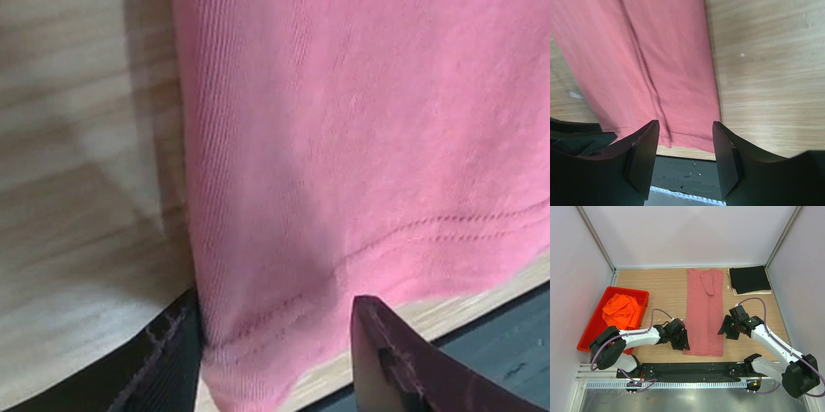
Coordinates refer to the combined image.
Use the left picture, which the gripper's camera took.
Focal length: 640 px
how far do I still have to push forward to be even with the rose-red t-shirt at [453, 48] 3.6 centimeters
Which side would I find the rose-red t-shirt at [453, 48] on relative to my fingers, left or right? right
